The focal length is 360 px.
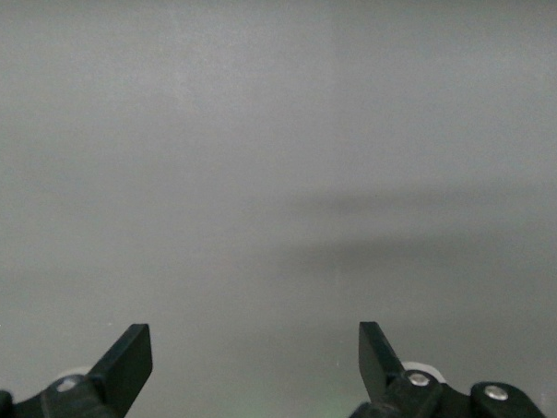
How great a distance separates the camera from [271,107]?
19.77 inches

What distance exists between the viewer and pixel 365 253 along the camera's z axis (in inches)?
21.81

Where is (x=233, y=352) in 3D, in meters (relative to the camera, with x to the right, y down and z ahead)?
(-0.076, 0.243, 0.600)

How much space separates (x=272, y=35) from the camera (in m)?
0.479

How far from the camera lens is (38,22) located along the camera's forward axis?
0.478m

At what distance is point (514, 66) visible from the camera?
486 mm

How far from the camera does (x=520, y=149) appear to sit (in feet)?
1.683

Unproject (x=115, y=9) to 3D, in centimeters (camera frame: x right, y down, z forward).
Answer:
(-21.7, -26.5, 47.3)

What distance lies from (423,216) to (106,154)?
480mm

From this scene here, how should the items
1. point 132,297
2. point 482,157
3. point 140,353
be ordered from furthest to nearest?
point 132,297
point 482,157
point 140,353

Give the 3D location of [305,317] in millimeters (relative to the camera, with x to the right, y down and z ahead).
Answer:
(44, 178, 583)

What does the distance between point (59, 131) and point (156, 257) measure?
23.1cm

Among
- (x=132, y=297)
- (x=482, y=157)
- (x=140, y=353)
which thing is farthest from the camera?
(x=132, y=297)

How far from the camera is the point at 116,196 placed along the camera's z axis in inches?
21.09

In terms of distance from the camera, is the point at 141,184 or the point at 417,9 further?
the point at 141,184

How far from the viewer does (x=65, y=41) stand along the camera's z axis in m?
0.484

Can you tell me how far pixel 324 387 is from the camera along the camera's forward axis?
615 millimetres

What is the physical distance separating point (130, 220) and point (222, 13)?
32.5 cm

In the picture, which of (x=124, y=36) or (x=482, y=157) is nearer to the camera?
(x=124, y=36)

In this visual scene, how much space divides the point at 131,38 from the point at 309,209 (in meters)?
0.343

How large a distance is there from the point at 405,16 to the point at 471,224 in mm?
315

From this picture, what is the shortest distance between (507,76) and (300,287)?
0.425 meters
